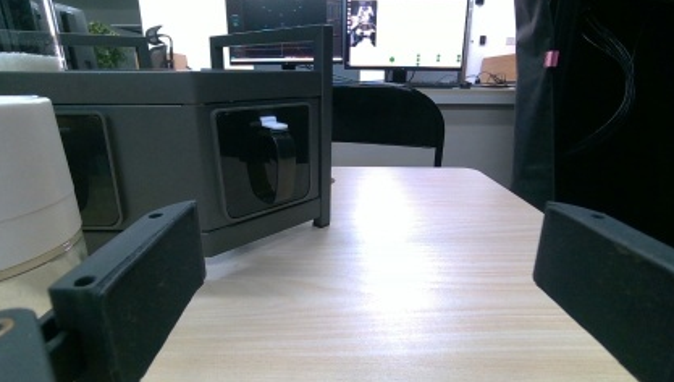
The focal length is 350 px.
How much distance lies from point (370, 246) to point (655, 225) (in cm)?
146.8

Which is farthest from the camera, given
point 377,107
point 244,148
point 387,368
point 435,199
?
point 377,107

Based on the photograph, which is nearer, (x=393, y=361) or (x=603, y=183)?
(x=393, y=361)

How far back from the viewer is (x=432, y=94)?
162.1 centimetres

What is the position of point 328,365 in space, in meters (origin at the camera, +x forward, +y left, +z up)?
(0.143, 0.003, -0.071)

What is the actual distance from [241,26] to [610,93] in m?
1.66

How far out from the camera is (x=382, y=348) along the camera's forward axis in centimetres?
15.3

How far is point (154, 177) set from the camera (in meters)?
0.18

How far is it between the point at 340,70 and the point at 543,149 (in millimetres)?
1161

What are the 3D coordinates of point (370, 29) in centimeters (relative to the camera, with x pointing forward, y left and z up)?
(179.2, -17.3, 82.2)

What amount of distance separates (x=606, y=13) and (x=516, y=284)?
55.53 inches

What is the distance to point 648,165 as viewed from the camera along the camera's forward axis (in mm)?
1178

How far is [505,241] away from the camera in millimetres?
269

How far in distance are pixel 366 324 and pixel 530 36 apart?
1.44 metres

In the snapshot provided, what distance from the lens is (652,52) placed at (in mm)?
1116

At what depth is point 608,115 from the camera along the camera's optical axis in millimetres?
1209

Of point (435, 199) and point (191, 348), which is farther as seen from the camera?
point (435, 199)

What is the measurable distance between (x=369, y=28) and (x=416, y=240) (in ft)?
5.76

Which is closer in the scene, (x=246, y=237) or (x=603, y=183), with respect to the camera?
(x=246, y=237)

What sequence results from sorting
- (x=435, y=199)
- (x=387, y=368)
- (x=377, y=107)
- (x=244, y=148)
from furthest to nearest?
(x=377, y=107) > (x=435, y=199) > (x=244, y=148) > (x=387, y=368)

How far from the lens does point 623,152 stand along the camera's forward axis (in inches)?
47.26

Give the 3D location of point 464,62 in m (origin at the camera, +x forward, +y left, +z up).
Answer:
(1.801, -0.654, 0.659)

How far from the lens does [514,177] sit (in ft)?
4.53
